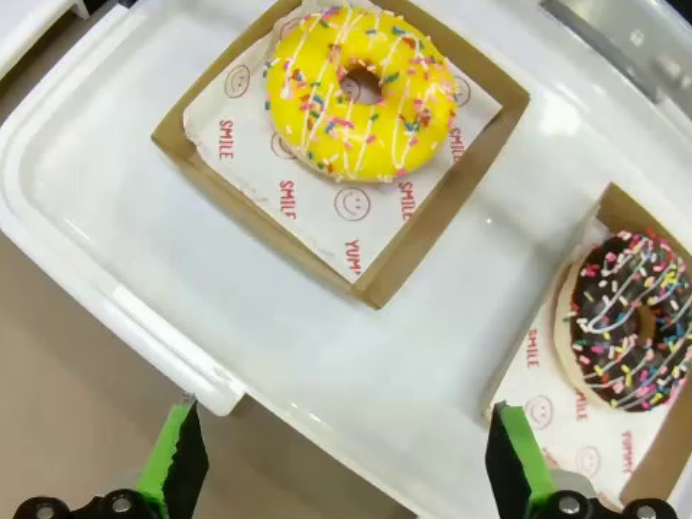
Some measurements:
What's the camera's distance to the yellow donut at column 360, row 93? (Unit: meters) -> The depth is 0.260 m.
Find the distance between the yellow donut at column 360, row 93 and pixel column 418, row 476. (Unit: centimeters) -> My estimate is 19.4 cm.
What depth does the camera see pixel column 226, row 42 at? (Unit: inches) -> 10.5 in.
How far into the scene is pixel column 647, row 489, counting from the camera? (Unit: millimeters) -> It's about 251 mm away.
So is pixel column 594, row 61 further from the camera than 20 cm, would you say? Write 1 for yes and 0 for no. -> 1
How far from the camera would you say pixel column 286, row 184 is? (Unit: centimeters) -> Roughly 25.8 cm from the viewpoint.
